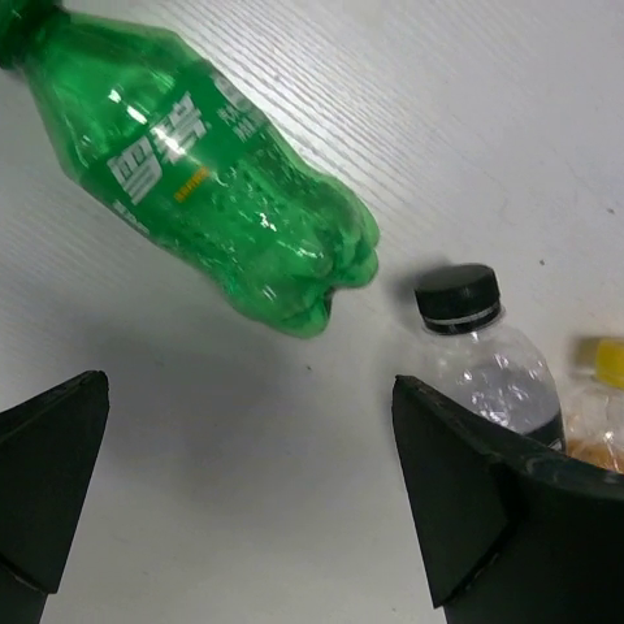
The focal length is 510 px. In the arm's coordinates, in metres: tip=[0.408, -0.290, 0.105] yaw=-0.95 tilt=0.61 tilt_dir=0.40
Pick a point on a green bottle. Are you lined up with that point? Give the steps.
Green bottle: pixel (148, 126)
Spot straight below the gripper: (225, 299)
Error right in the picture ≈ -0.025 m
Error up in the picture ≈ 0.070 m
Picture right, in the arm's axes = (cos(yaw), sin(yaw)) = (cos(-0.95), sin(-0.95)) = (0.582, -0.813)
Picture up, in the arm's axes = (-sin(yaw), cos(yaw)) = (0.813, 0.582)
Move = error right * picture right + error up * picture up = -0.025 * (0.582, -0.813) + 0.070 * (0.813, 0.582) = (0.042, 0.061) m
Target = tip + move = (0.408, -0.290) + (0.042, 0.061) = (0.450, -0.229) m
Distance to move = sqrt(0.042^2 + 0.061^2) = 0.074 m
Lined up (within 0.02 m)? 0.074 >= 0.02, so no
